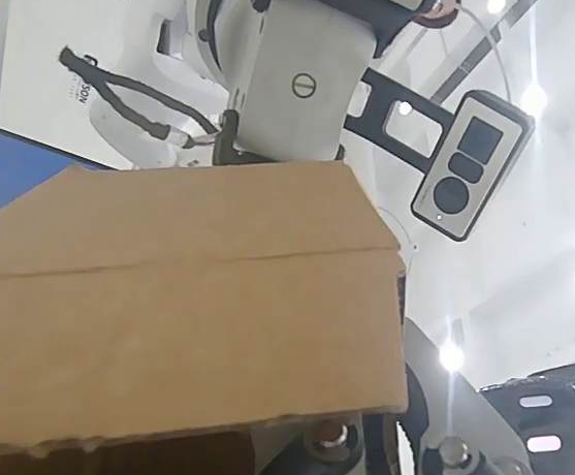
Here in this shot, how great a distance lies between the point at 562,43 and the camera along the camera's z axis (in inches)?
174.89

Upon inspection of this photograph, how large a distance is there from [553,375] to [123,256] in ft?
1.883

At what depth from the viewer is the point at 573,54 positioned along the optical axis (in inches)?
168.68

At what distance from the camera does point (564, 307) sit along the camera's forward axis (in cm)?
408.4

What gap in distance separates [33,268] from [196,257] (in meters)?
0.031

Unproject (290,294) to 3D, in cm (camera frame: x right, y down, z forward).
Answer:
(0.0, 1.0, 9.3)

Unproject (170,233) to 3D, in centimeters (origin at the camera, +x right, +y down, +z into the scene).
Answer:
(-2.5, 0.0, 11.7)

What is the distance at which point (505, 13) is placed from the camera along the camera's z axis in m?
5.095

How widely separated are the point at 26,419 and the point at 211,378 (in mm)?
25

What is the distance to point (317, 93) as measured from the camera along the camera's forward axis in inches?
7.46

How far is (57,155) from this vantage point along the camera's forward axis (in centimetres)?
430.3

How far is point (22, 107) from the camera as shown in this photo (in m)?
4.031

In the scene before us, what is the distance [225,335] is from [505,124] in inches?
7.46

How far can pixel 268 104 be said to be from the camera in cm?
19.0

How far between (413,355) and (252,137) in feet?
0.367

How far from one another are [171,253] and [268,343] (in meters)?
0.037

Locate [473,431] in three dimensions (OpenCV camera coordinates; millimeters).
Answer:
(35, 37, 87)

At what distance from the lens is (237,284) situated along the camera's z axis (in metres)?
0.097
